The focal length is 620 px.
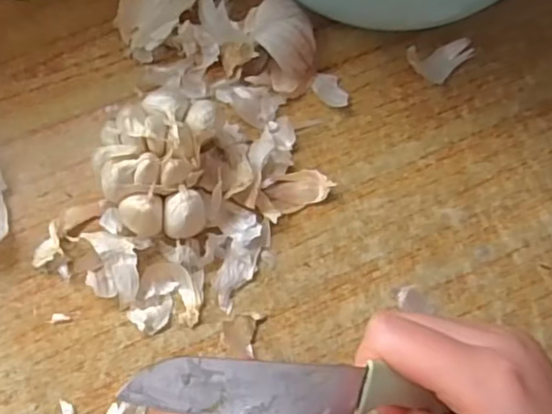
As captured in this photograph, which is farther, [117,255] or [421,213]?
[421,213]

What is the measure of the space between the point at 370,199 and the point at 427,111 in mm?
57

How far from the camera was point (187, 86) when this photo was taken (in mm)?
308

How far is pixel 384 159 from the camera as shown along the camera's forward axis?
1.020 feet

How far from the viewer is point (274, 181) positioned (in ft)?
0.984

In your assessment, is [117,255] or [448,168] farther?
[448,168]

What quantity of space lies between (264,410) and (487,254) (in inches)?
6.09

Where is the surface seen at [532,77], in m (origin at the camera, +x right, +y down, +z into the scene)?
(0.130, -0.067, 0.327)

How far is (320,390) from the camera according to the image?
20.5 centimetres

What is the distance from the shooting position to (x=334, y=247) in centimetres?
29.5

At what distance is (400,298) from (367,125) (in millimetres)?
88

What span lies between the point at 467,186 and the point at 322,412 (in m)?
0.151

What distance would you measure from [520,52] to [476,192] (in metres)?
0.082

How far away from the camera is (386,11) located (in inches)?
11.88

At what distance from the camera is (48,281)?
10.92 inches

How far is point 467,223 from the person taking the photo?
30.3 cm

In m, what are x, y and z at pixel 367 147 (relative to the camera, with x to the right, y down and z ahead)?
(0.045, -0.030, 0.311)

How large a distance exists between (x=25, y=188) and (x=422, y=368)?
0.196m

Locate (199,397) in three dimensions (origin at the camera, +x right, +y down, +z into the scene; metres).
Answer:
(-0.022, 0.054, 0.173)

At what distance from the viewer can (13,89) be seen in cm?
30.3
